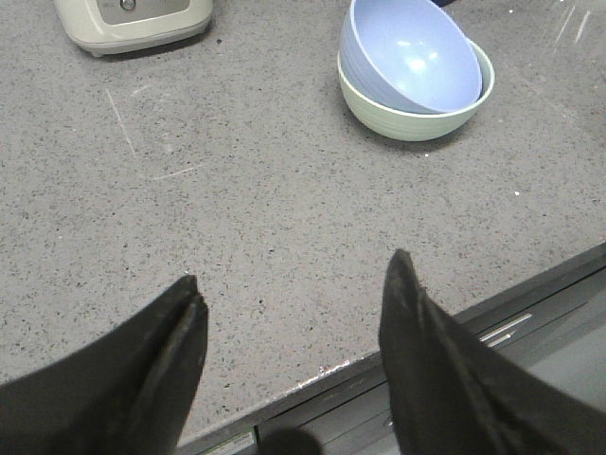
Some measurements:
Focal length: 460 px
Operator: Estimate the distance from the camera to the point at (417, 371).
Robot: 3.8 inches.
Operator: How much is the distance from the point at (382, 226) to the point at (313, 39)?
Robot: 9.9 inches.
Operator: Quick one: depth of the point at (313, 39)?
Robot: 20.2 inches.
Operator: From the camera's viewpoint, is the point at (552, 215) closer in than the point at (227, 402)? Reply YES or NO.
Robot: NO.
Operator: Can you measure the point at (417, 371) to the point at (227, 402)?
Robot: 8.6 inches.
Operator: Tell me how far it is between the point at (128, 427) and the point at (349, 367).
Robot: 9.6 inches.
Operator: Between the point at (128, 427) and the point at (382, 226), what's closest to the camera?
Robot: The point at (128, 427).
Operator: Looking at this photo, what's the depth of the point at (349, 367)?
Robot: 11.9 inches.
